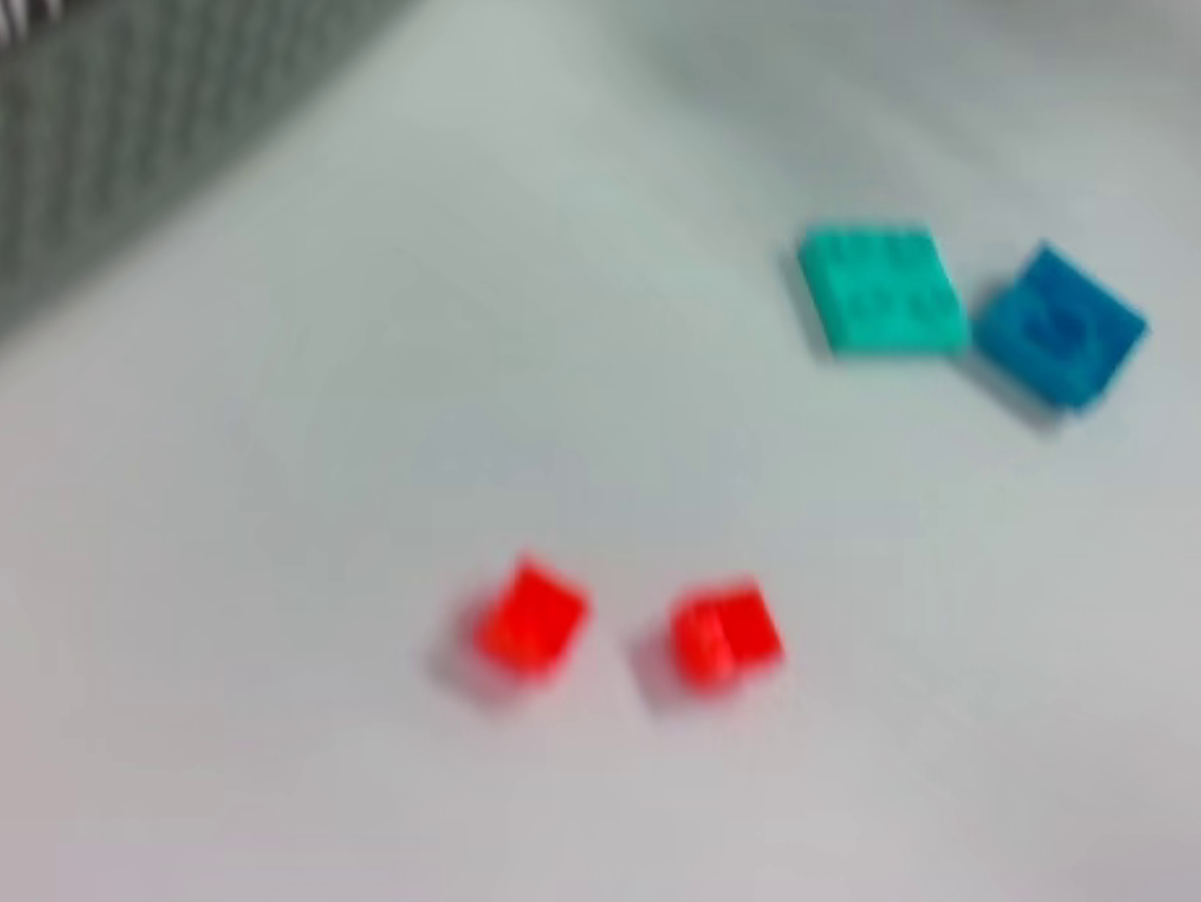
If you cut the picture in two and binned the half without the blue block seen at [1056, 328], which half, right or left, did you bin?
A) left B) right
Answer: A
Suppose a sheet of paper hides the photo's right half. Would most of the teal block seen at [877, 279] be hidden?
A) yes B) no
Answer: A
